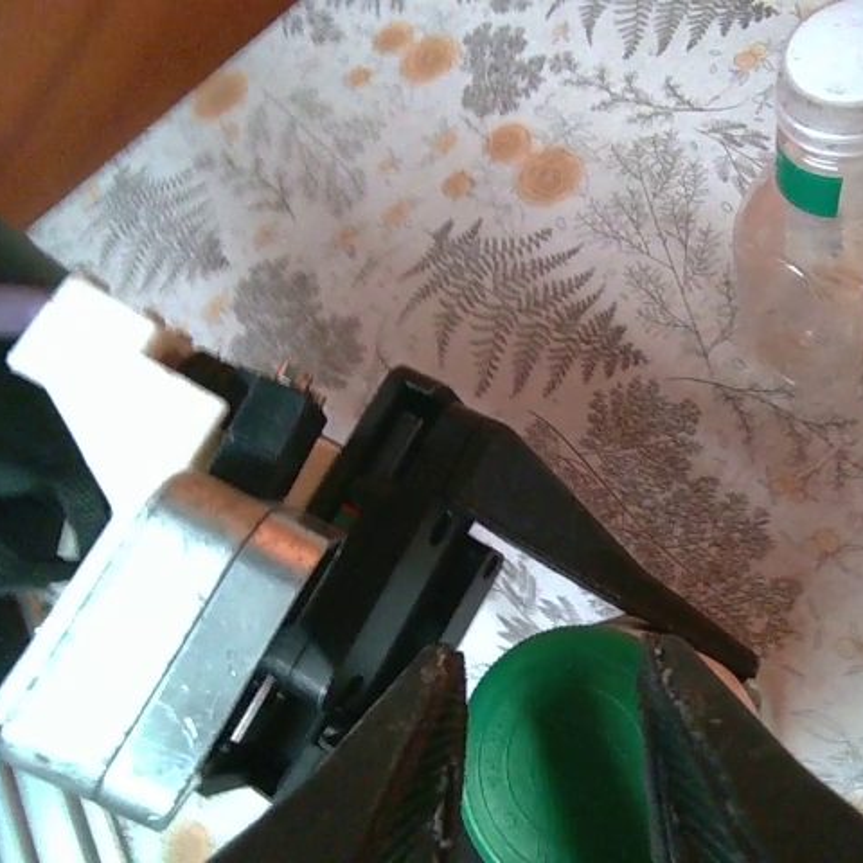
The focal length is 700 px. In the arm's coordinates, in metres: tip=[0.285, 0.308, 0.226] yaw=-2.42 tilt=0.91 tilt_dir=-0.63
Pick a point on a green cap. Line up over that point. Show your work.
Green cap: pixel (558, 774)
Where the gripper would land: (575, 679)
Gap right in the image: about -0.003 m
Gap up in the image: about -0.014 m
Image right, in the arm's axes = (cos(yaw), sin(yaw)) = (cos(-2.42), sin(-2.42)) = (-0.751, -0.661)
Image up, in the arm's axes = (-sin(yaw), cos(yaw)) = (0.661, -0.751)
Move = gap right * image right + gap up * image up = -0.003 * (-0.751, -0.661) + (-0.014) * (0.661, -0.751) = (-0.007, 0.012) m
New position = tip + move = (0.285, 0.308) + (-0.007, 0.012) = (0.278, 0.320) m
Length of the move = sqrt((-0.007)^2 + 0.012^2) = 0.014 m
Lined up already (within 0.02 m)? 0.014 < 0.02, so yes
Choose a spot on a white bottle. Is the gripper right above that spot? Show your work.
White bottle: pixel (833, 223)
Where the gripper would land: (575, 679)
Gap right in the image: about 0.068 m
Gap up in the image: about 0.140 m
Image right, in the arm's axes = (cos(yaw), sin(yaw)) = (cos(-2.42), sin(-2.42)) = (-0.751, -0.661)
Image up, in the arm's axes = (-sin(yaw), cos(yaw)) = (0.661, -0.751)
Move = gap right * image right + gap up * image up = 0.068 * (-0.751, -0.661) + 0.140 * (0.661, -0.751) = (0.041, -0.150) m
New position = tip + move = (0.285, 0.308) + (0.041, -0.150) = (0.326, 0.158) m
Length of the move = sqrt(0.041^2 + (-0.150)^2) = 0.156 m
Lined up (within 0.02 m)? 0.156 >= 0.02, so no
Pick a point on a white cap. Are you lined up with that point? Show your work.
White cap: pixel (856, 76)
Where the gripper would land: (575, 679)
Gap right in the image: about 0.071 m
Gap up in the image: about 0.149 m
Image right, in the arm's axes = (cos(yaw), sin(yaw)) = (cos(-2.42), sin(-2.42)) = (-0.751, -0.661)
Image up, in the arm's axes = (-sin(yaw), cos(yaw)) = (0.661, -0.751)
Move = gap right * image right + gap up * image up = 0.071 * (-0.751, -0.661) + 0.149 * (0.661, -0.751) = (0.045, -0.159) m
New position = tip + move = (0.285, 0.308) + (0.045, -0.159) = (0.330, 0.149) m
Length of the move = sqrt(0.045^2 + (-0.159)^2) = 0.165 m
Lined up (within 0.02 m)? 0.165 >= 0.02, so no
